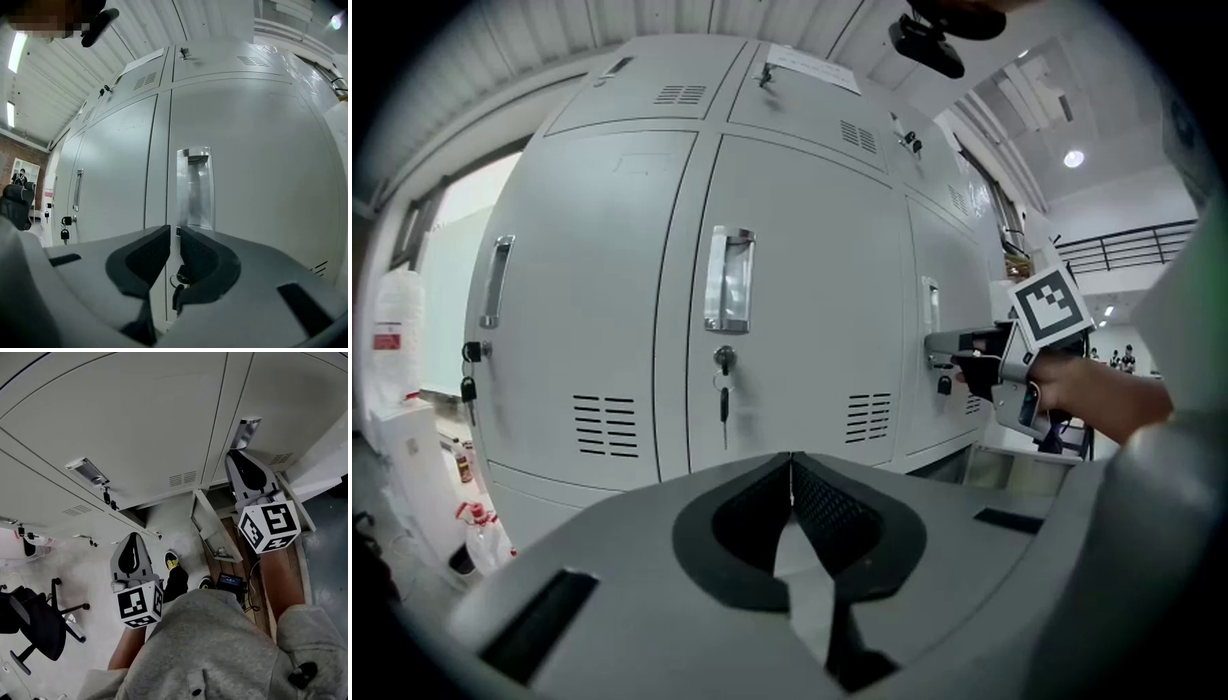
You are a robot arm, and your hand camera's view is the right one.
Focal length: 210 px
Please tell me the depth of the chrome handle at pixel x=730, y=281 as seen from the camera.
The camera is 19.0 centimetres from the chrome handle at pixel x=730, y=281.
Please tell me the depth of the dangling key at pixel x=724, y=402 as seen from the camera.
The camera is 15.7 centimetres from the dangling key at pixel x=724, y=402.
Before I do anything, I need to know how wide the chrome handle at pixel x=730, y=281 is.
roughly 4.2 centimetres
